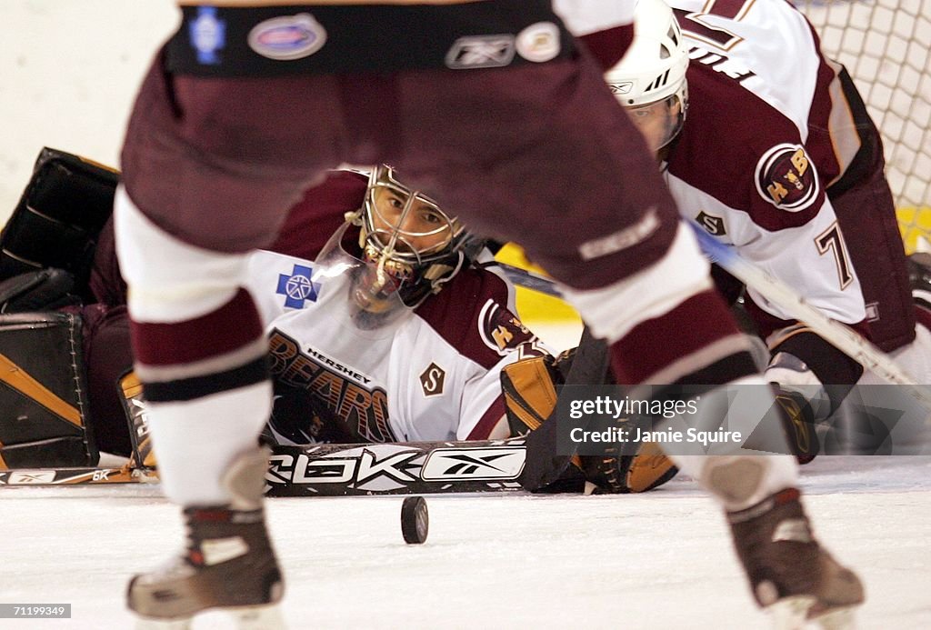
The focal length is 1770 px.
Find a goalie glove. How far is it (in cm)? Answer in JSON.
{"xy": [592, 470], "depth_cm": 324.1}
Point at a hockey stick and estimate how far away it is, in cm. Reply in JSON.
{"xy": [395, 469], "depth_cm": 330.0}
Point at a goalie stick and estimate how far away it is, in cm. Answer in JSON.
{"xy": [548, 429], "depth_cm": 319.3}
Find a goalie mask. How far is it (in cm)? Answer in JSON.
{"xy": [408, 241], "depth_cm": 352.8}
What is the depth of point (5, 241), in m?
3.794
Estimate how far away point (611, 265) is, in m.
1.922
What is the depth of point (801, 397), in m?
3.428
